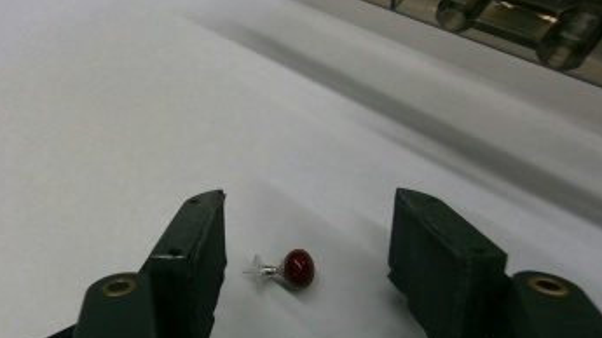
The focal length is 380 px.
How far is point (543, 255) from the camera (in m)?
0.106
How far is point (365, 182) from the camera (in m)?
0.126
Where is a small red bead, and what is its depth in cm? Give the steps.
Position in the image: (299, 260)
Edge pixels: (298, 250), (298, 288)
Size in the image = 288 - 250 = 38 px
Real size ≈ 1.1 cm
Depth = focal length · real size / size in the image = 380 · 1.1 / 38 = 11.0 cm
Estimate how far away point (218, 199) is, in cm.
9.0
